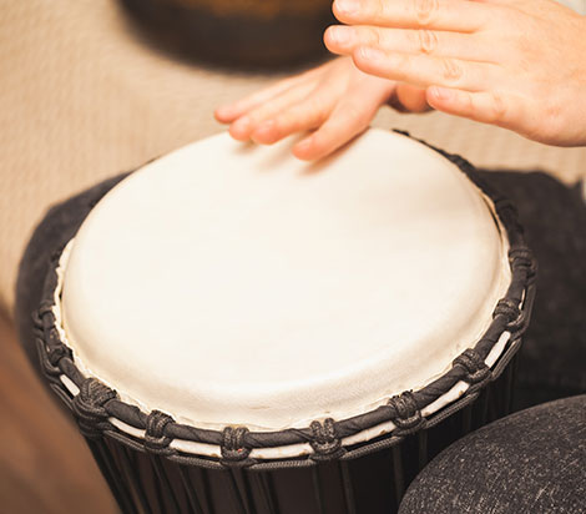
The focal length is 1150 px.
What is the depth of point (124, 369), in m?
0.650
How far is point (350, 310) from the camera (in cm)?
65.2
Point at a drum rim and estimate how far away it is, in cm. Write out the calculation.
Pixel: (318, 433)
Edges: (79, 422), (520, 339)
Size in pixels = √((520 - 79)² + (422 - 339)²) = 449 px
Physical size ≈ 25.2 cm
Distance from the camera = focal length · physical size / size in pixels = 1150 · 25.2 / 449 = 64.5 cm
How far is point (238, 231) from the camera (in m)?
0.714
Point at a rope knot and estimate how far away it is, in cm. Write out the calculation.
Pixel: (92, 407)
Edges: (90, 438), (95, 378)
Size in pixels = √((95 - 90)² + (438 - 378)²) = 60 px
Physical size ≈ 3.4 cm
Distance from the camera = focal length · physical size / size in pixels = 1150 · 3.4 / 60 = 65.2 cm
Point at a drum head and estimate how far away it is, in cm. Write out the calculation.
Pixel: (282, 280)
Edges: (61, 306), (506, 250)
Size in pixels = √((506 - 61)² + (306 - 250)²) = 449 px
Physical size ≈ 26.3 cm
Distance from the camera = focal length · physical size / size in pixels = 1150 · 26.3 / 449 = 67.4 cm
